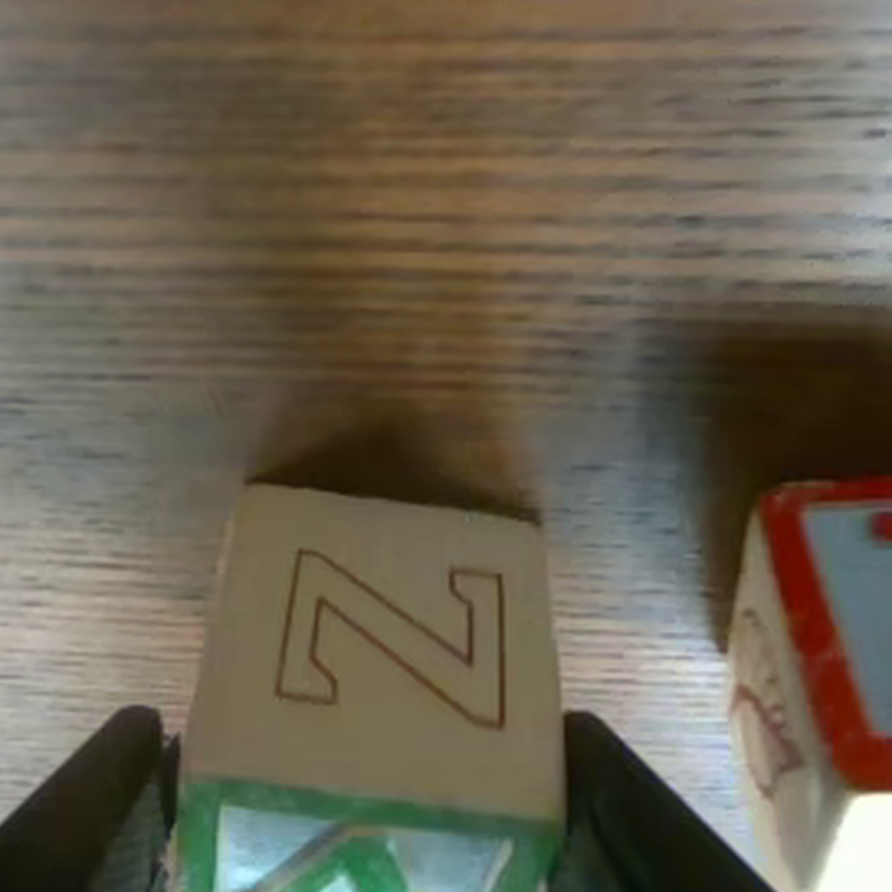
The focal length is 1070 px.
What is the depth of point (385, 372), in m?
0.090
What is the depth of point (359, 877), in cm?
8.2
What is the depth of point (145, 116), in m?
0.075
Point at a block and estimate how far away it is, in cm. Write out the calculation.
Position in the image: (372, 772)
Opposite edges: (195, 704), (560, 750)
Span in pixels = sqrt((560 - 195)^2 + (750 - 704)^2) = 368 px
True span ≈ 2.8 cm
Distance = focal length * true span / span in pixels = 1070 * 2.8 / 368 = 8.1 cm
